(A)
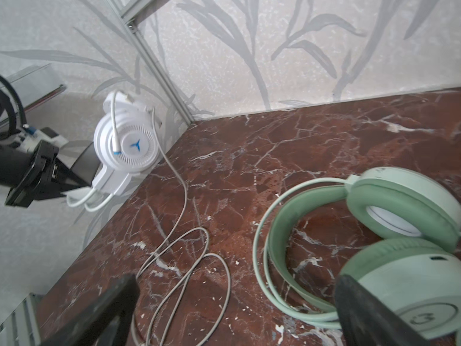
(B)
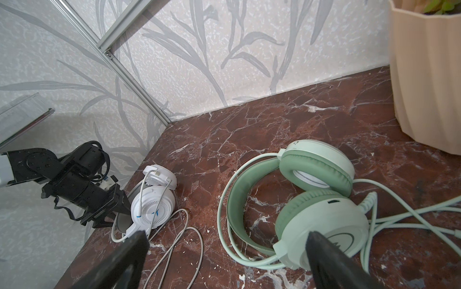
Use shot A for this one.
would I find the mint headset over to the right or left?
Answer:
right
